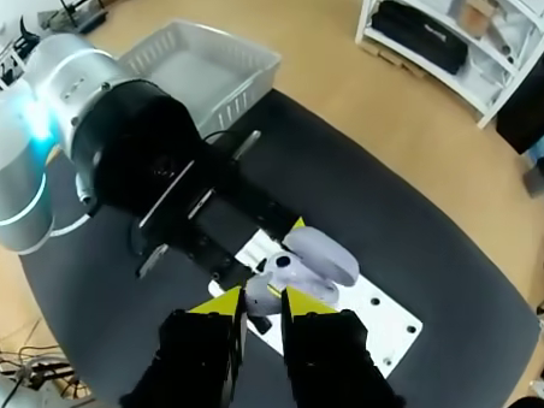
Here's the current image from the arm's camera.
Operator: how wide is the case, more than 4.8 centimetres?
Robot: no
Operator: depth from camera for the case
I need it in cm. Digits only.
Robot: 13.6
